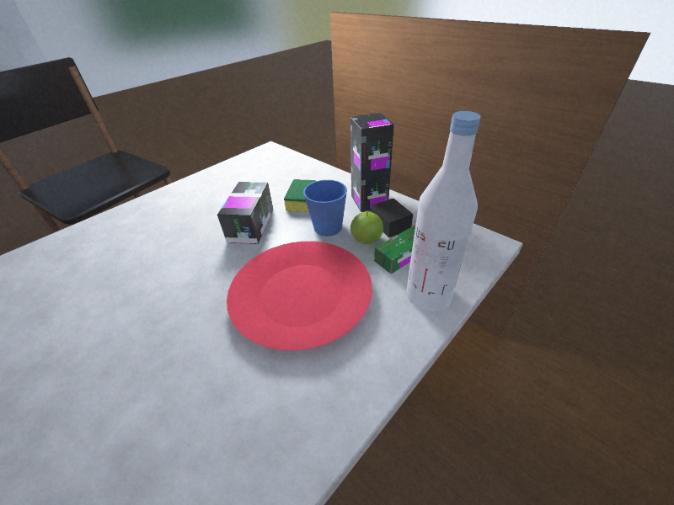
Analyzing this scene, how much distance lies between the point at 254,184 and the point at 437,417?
90.1 centimetres

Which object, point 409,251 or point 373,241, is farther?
point 373,241

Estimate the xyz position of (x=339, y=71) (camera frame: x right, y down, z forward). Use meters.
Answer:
(0.007, -0.619, 1.145)

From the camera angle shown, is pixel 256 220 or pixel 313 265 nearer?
pixel 313 265

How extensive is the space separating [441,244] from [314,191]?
332 millimetres

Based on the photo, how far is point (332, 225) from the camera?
0.682 metres

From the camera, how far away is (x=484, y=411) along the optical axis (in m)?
1.068

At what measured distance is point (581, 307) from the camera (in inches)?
53.44

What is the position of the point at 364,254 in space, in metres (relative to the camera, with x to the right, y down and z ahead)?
(0.054, 0.004, 0.657)

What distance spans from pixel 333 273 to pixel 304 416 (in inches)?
10.07

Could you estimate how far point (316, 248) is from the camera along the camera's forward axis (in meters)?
0.652

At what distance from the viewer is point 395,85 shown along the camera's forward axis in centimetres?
102.5

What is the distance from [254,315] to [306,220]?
0.279m

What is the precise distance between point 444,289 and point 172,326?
1.442ft

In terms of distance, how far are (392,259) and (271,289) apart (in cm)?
22.0

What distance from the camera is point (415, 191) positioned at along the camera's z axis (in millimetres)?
1183

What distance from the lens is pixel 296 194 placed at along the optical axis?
768mm

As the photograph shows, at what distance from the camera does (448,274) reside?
1.612 feet

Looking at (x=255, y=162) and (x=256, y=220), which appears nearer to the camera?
(x=256, y=220)

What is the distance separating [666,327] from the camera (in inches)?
50.03

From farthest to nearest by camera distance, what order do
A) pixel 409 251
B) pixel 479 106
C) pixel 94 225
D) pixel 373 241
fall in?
pixel 479 106 > pixel 94 225 > pixel 373 241 > pixel 409 251

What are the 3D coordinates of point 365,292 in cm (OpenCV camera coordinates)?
(4.7, 6.7, 56.1)

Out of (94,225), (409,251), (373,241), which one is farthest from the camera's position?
(94,225)
